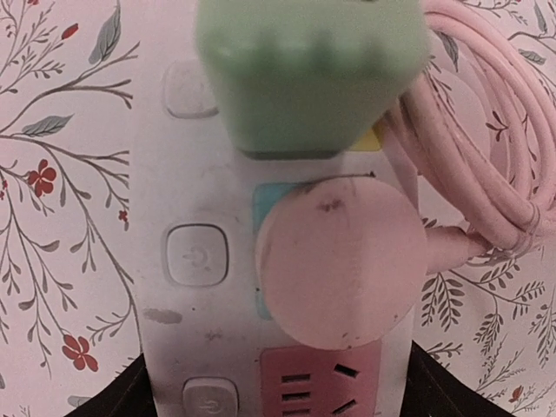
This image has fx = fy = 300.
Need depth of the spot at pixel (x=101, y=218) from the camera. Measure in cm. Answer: 9.6
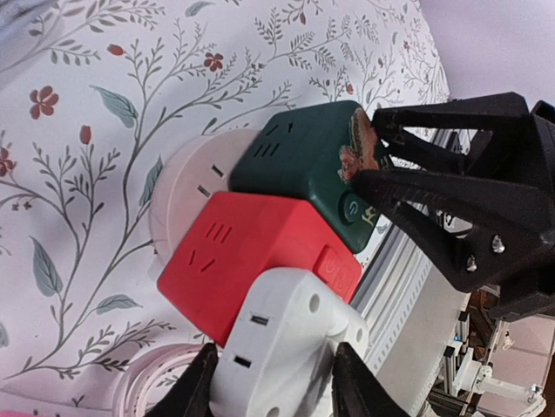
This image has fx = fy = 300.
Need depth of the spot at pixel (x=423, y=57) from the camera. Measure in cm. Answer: 38.6
